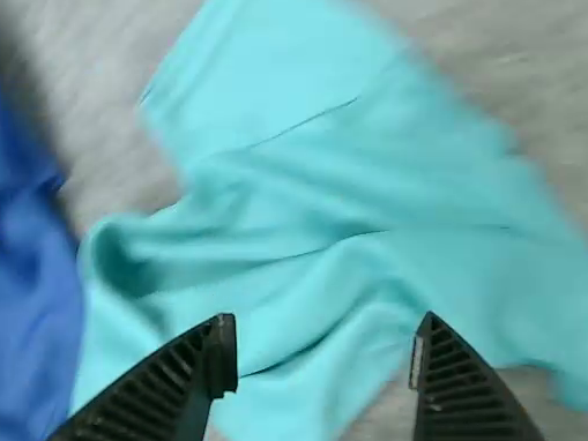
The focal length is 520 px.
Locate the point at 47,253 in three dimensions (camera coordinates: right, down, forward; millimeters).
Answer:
(-131, 17, 272)

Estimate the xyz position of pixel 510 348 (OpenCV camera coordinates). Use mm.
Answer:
(100, 59, 251)

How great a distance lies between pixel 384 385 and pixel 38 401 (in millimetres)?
183

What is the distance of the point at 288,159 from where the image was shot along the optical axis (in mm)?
267

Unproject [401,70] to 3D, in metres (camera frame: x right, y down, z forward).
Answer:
(0.052, -0.073, 0.266)

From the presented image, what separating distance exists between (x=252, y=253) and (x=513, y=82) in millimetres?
157

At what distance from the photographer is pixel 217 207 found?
270mm

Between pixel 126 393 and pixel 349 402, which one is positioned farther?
pixel 349 402

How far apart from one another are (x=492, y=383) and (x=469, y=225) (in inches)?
6.67

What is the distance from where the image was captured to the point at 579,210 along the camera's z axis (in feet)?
0.91

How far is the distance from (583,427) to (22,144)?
0.32 m

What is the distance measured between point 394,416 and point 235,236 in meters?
0.12

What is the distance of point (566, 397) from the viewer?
0.871ft

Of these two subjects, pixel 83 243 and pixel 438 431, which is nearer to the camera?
pixel 438 431

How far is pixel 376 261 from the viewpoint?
257mm

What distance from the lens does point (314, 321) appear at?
26.0cm

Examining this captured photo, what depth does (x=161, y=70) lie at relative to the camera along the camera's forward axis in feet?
0.91

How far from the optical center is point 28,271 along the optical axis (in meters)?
0.27

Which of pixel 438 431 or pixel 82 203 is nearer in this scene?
pixel 438 431

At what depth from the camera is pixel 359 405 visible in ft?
0.89

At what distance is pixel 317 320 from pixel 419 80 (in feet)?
0.42
